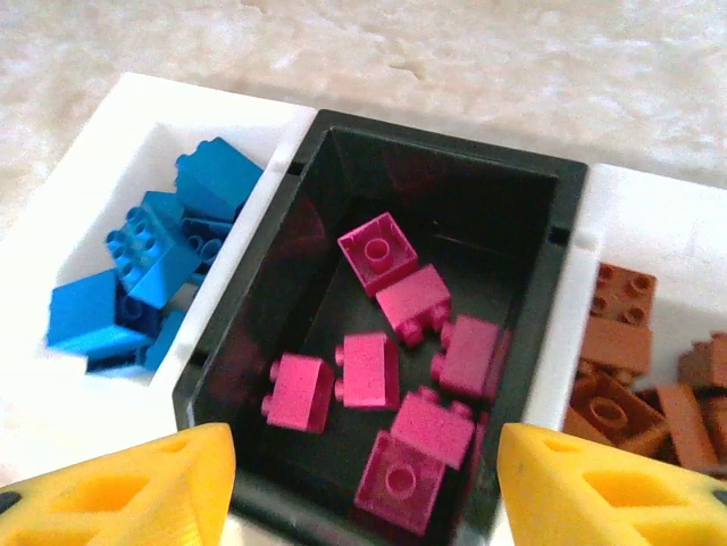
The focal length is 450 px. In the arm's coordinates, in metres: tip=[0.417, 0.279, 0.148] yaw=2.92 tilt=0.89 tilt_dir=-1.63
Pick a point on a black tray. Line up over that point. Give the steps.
Black tray: pixel (454, 164)
Where the gripper would land: (413, 463)
Offset right in the picture: about 0.027 m
Offset up in the picture: about 0.116 m
Picture right, in the arm's axes = (cos(yaw), sin(yaw)) = (cos(2.92), sin(2.92)) = (-0.976, 0.220)
Picture up, in the arm's axes = (-sin(yaw), cos(yaw)) = (-0.220, -0.976)
Move = offset right * picture right + offset up * picture up = 0.027 * (-0.976, 0.220) + 0.116 * (-0.220, -0.976) = (-0.052, -0.107) m
Goal = tip + move = (0.417, 0.279) + (-0.052, -0.107) = (0.365, 0.172) m
Length of the move = sqrt((-0.052)^2 + (-0.107)^2) = 0.119 m
Lined up already (within 0.02 m)? 0.119 >= 0.02, so no
